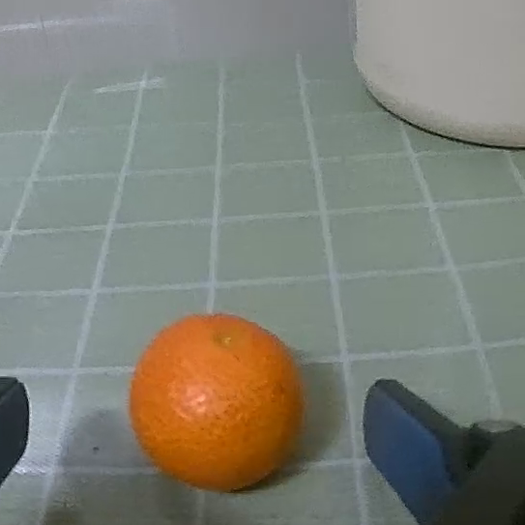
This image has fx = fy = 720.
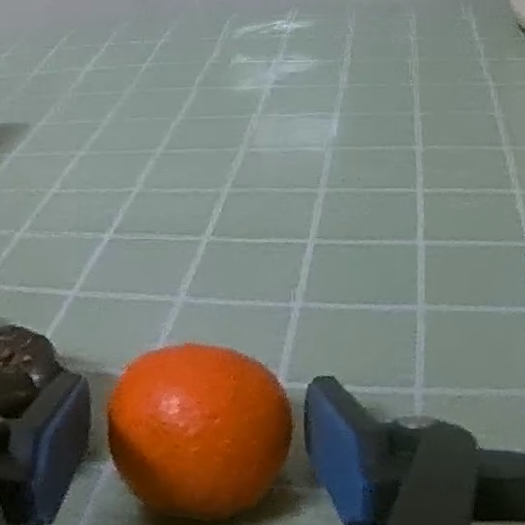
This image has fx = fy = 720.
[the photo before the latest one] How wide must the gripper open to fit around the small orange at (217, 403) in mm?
37 mm
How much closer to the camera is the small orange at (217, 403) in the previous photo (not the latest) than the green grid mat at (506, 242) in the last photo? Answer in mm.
79 mm
